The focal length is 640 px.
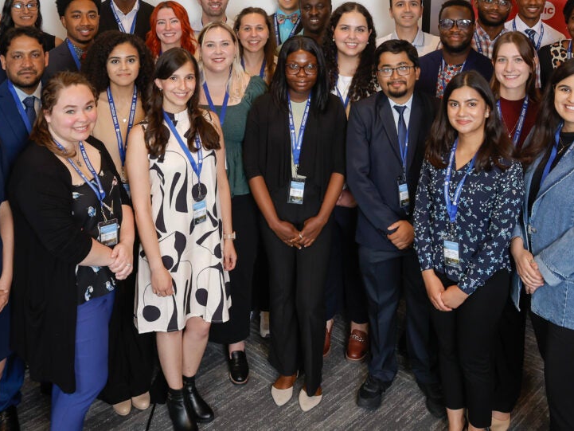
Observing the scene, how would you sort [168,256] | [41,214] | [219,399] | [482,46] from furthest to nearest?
[482,46], [219,399], [168,256], [41,214]

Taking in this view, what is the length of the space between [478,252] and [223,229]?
3.81 ft

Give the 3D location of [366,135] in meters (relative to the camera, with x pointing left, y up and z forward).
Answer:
(-0.37, 0.37, 2.95)

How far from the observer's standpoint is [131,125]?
115 inches

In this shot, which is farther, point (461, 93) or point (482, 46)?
point (482, 46)

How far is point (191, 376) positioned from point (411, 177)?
1.39m

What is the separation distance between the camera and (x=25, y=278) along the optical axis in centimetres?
234

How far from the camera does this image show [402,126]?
2.94 m

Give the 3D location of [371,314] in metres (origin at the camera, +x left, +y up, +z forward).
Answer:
(-0.42, -0.49, 3.18)

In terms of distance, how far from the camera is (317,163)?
3.00m

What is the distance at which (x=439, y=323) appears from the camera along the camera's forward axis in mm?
2704

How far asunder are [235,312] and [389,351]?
2.71ft

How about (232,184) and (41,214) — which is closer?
(41,214)

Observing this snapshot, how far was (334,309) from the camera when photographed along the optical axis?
363 cm

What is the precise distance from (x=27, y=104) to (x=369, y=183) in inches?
62.5

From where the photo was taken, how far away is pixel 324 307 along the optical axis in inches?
123

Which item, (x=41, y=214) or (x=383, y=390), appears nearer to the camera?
(x=41, y=214)

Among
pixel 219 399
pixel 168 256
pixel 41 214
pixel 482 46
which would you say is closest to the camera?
pixel 41 214

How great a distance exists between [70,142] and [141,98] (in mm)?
671

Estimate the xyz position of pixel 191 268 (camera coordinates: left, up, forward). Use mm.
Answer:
(419, -231, 2804)

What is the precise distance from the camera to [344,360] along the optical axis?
358cm

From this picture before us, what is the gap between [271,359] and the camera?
10.8 ft

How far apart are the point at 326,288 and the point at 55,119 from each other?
1.82 metres
